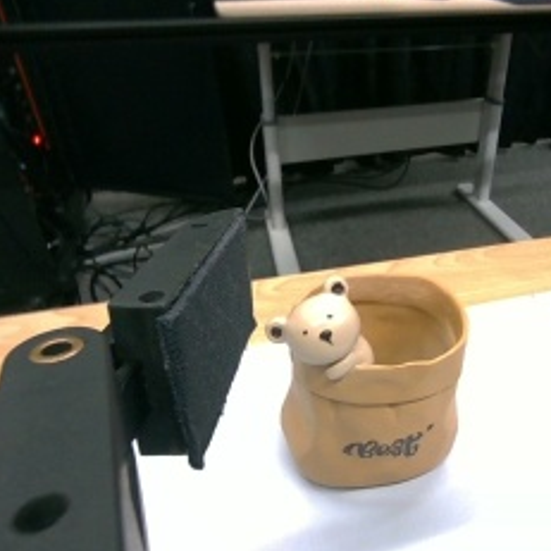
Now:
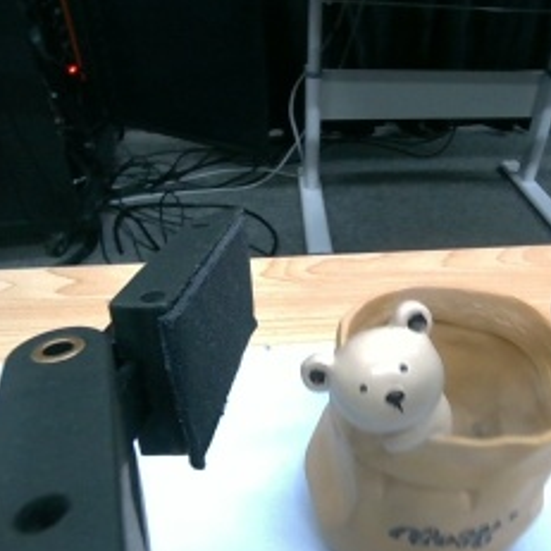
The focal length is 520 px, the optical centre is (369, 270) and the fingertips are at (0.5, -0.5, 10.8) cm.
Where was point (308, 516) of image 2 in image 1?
[288, 461]
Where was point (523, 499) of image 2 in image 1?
[436, 413]
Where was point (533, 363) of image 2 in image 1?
[438, 322]
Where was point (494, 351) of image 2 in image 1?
[414, 320]
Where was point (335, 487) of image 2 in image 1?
[302, 426]
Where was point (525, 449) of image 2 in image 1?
[424, 369]
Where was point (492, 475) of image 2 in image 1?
[405, 391]
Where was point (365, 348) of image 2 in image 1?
[304, 309]
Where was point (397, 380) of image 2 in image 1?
[326, 324]
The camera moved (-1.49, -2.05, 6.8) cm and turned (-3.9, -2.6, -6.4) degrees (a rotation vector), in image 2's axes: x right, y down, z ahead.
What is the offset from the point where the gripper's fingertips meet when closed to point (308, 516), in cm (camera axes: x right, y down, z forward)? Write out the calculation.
In image 1: (288, 461)
Lens distortion: small
Without the rotation = (288, 461) rotated by (3.9, 2.6, 6.4) degrees = (295, 412)
Disparity in y = 412 - 516 = -104 px
Pixels from centre = 412 - 270 = 142 px
Depth = (focal length * move down - pixels from centre * move ahead) / disparity = (520 * (-2.05) - 142 * 6.8) / (-104) = (-1066 - 965.6) / (-104) = -2031.6 / (-104) = 19.5 cm
Right of the camera = (x - centre x) * depth / focal length = (308 - 369) * 19.5 / 520 = -2.3 cm
Down from the camera = (y - centre y) * depth / focal length = (516 - 270) * 19.5 / 520 = 9.2 cm
From the fingertips = (right, down, depth) - fingertips = (-2.3, 9.2, 19.5) - (0.5, -0.5, 10.8) = (-2.8, 9.7, 8.7) cm
Would the fingertips close on that exact spot? no
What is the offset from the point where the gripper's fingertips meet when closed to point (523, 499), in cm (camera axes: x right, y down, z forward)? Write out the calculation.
In image 1: (436, 413)
Lens distortion: small
Without the rotation = (436, 413) rotated by (3.9, 2.6, 6.4) degrees = (445, 384)
Disparity in y = 384 - 499 = -115 px
Pixels from centre = 384 - 270 = 114 px
Depth = (focal length * move down - pixels from centre * move ahead) / disparity = (520 * (-2.05) - 114 * 6.8) / (-115) = (-1066 - 775.2) / (-115) = -1841.2 / (-115) = 16.0 cm
Right of the camera = (x - centre x) * depth / focal length = (523 - 369) * 16.0 / 520 = 4.7 cm
Down from the camera = (y - centre y) * depth / focal length = (499 - 270) * 16.0 / 520 = 7.0 cm
From the fingertips = (right, down, depth) - fingertips = (4.7, 7.0, 16.0) - (0.5, -0.5, 10.8) = (4.2, 7.5, 5.2) cm
Would the fingertips close on that exact spot? no
